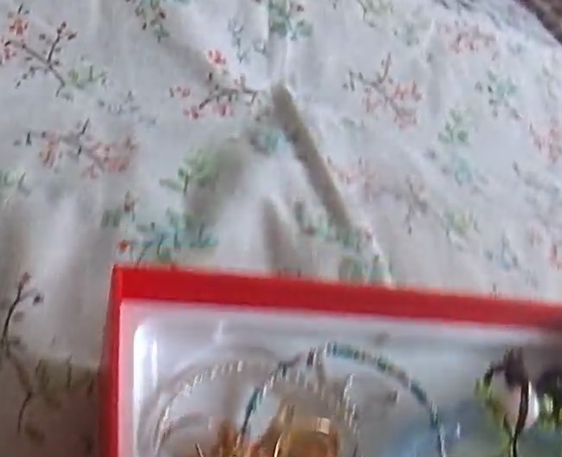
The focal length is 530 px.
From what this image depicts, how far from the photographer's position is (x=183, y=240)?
0.253m

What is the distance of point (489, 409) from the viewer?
0.611 ft

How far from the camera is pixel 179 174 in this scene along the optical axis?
291mm

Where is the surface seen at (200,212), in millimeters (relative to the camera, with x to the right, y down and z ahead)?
(-34, -7, 271)

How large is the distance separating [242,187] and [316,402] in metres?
0.130

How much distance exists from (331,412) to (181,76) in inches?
9.46

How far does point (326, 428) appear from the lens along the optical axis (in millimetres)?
180

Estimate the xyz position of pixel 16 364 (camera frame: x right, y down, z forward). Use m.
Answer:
(-0.087, 0.044, 0.192)

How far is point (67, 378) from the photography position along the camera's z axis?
19.7 centimetres

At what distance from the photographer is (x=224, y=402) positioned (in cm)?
17.7

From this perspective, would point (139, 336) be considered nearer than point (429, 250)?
Yes

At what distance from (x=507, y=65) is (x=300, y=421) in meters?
0.383

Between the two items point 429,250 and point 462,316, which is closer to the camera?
point 462,316

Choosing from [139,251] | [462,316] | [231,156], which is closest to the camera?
[462,316]

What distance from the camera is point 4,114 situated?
294 millimetres

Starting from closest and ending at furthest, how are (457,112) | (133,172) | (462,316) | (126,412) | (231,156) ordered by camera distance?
(126,412) < (462,316) < (133,172) < (231,156) < (457,112)

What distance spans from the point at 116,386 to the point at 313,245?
141 mm

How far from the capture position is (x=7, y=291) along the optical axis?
0.209 m

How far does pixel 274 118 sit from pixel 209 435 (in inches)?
9.22

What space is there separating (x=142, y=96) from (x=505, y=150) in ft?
0.839

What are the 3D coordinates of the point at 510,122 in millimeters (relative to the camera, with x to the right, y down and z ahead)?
(172, -82, 450)

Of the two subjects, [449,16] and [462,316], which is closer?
[462,316]

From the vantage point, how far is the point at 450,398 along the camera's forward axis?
19.7 centimetres
